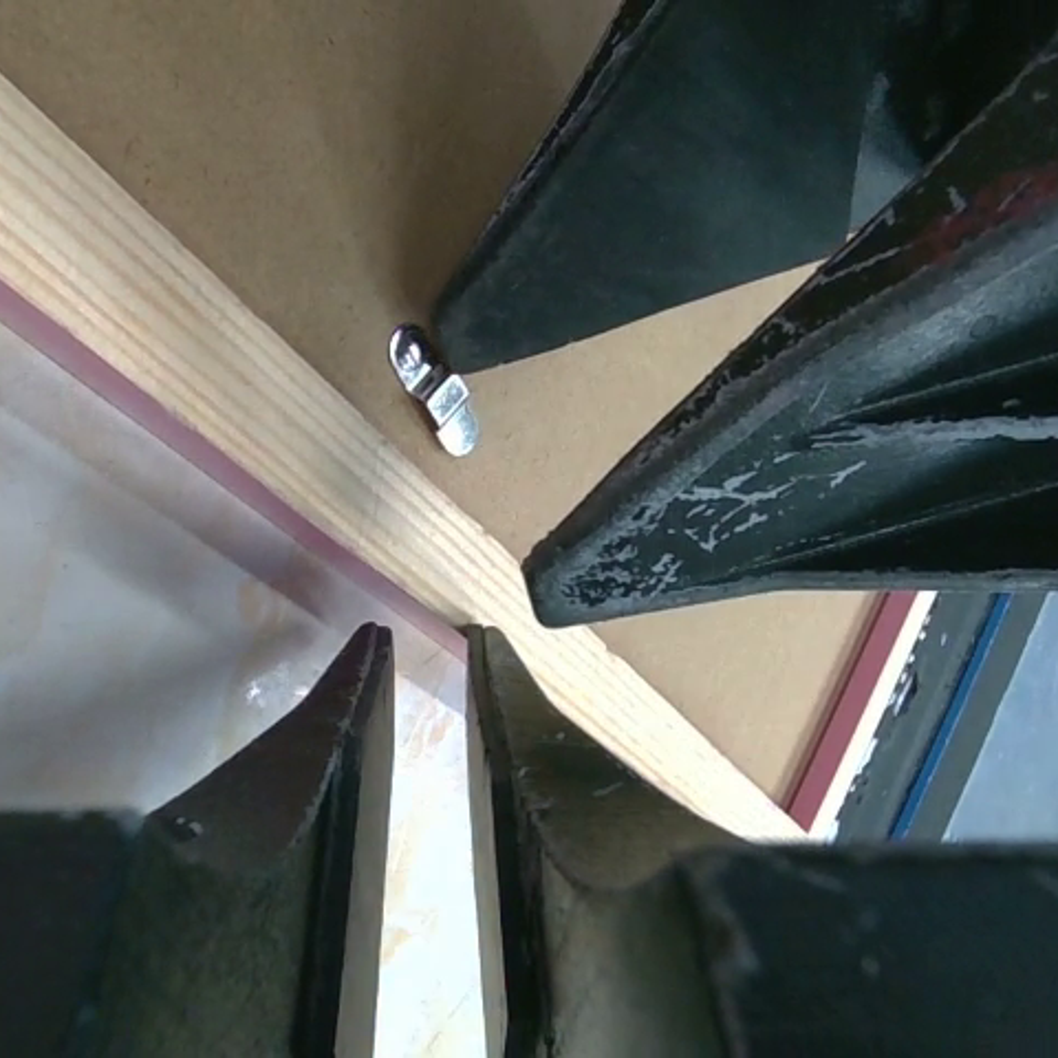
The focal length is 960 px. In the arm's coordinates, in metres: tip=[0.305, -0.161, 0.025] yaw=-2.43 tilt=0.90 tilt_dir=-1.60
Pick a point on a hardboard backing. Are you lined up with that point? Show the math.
Hardboard backing: pixel (311, 126)
Where the gripper would land if lowered straight down: (369, 626)
Offset right in the image ≈ -0.014 m
Offset up in the image ≈ 0.076 m
Image right, in the arm's axes = (cos(yaw), sin(yaw)) = (cos(-2.43), sin(-2.43)) = (-0.757, -0.653)
Image up, in the arm's axes = (-sin(yaw), cos(yaw)) = (0.653, -0.757)
Move = offset right × image right + offset up × image up = -0.014 × (-0.757, -0.653) + 0.076 × (0.653, -0.757) = (0.060, -0.048) m
Goal = tip + move = (0.305, -0.161) + (0.060, -0.048) = (0.365, -0.209) m
Length of the move = √(0.060² + (-0.048)²) = 0.077 m
Lined up (within 0.02 m)? 0.077 ≥ 0.02, so no
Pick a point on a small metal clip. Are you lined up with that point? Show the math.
Small metal clip: pixel (428, 380)
Where the gripper would land if lowered straight down: (369, 626)
Offset right in the image ≈ 0.006 m
Offset up in the image ≈ 0.041 m
Image right, in the arm's axes = (cos(yaw), sin(yaw)) = (cos(-2.43), sin(-2.43)) = (-0.757, -0.653)
Image up, in the arm's axes = (-sin(yaw), cos(yaw)) = (0.653, -0.757)
Move = offset right × image right + offset up × image up = 0.006 × (-0.757, -0.653) + 0.041 × (0.653, -0.757) = (0.022, -0.035) m
Goal = tip + move = (0.305, -0.161) + (0.022, -0.035) = (0.327, -0.196) m
Length of the move = √(0.022² + (-0.035)²) = 0.041 m
Lined up (within 0.02 m)? 0.041 ≥ 0.02, so no
